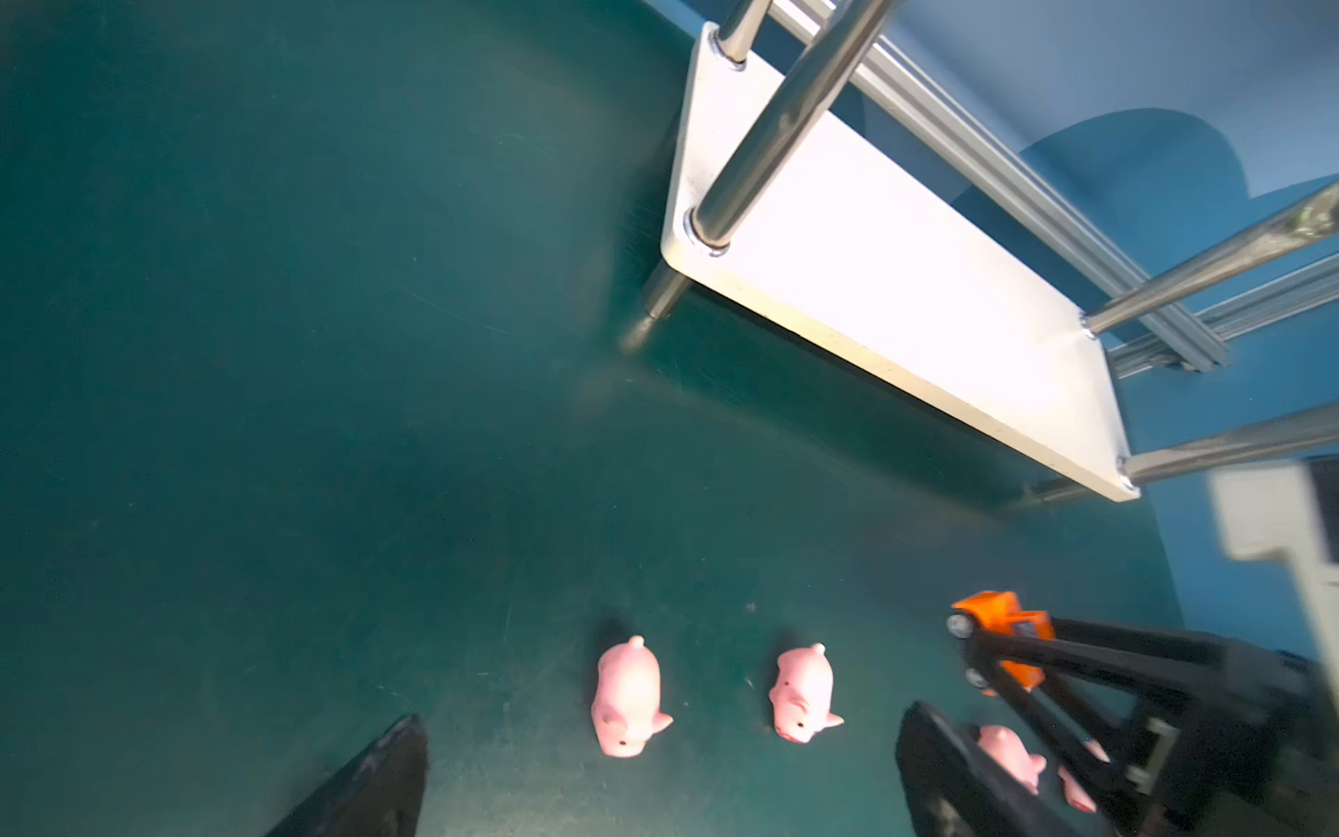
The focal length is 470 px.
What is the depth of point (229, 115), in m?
0.224
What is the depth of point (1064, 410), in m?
0.407
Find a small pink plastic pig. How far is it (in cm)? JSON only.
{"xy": [625, 710], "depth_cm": 20.9}
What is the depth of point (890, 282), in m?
0.334
